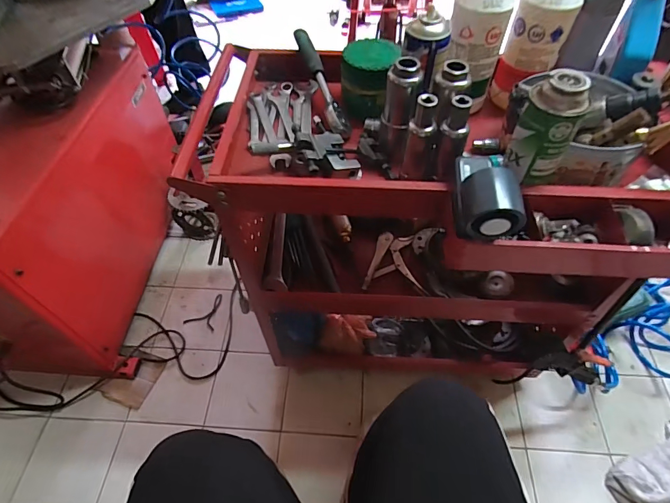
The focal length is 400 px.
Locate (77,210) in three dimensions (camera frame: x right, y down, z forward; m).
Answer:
(-0.639, -0.102, 0.997)

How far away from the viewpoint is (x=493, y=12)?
0.58 metres

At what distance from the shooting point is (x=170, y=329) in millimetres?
1207

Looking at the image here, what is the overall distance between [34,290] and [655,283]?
157.3cm

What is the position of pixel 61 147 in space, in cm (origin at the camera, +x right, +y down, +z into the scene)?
(-63.7, -24.2, 93.5)

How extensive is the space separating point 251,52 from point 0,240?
23.09 inches

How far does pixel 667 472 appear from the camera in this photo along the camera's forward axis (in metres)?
0.92

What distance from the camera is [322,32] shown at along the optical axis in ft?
8.27

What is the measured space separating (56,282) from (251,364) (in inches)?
20.40

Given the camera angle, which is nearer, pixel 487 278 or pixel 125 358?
pixel 487 278

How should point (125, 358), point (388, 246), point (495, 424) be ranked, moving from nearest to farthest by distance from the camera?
point (495, 424) < point (388, 246) < point (125, 358)

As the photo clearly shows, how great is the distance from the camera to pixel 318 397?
1.08 meters

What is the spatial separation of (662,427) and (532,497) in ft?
1.35

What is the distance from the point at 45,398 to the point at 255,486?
0.93 metres

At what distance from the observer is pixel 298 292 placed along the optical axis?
828mm

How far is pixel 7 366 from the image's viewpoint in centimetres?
100.7

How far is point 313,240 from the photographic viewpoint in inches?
34.81

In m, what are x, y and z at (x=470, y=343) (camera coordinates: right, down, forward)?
(0.354, 0.241, 1.049)

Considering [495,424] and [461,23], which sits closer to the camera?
[495,424]

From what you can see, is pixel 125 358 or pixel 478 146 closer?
pixel 478 146

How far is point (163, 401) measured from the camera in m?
1.08

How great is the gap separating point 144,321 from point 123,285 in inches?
5.09

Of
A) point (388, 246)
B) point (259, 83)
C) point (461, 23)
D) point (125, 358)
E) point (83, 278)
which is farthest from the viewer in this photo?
point (125, 358)
